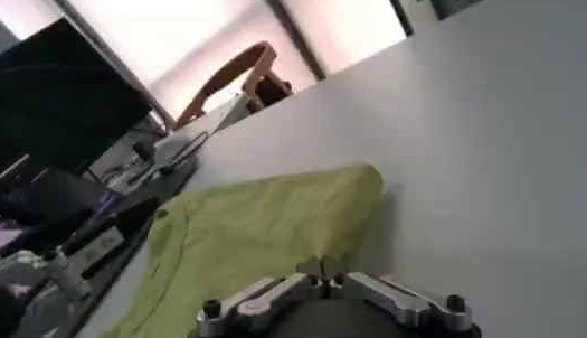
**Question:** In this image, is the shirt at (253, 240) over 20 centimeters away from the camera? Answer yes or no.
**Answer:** Yes

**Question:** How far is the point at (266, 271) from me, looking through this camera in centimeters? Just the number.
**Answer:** 27.4

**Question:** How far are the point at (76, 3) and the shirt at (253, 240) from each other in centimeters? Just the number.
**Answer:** 255.2

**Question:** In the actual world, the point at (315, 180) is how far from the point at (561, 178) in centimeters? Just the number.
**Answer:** 17.4

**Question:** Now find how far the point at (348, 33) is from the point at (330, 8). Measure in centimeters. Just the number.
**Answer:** 13.4

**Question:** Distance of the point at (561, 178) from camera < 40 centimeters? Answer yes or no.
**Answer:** Yes

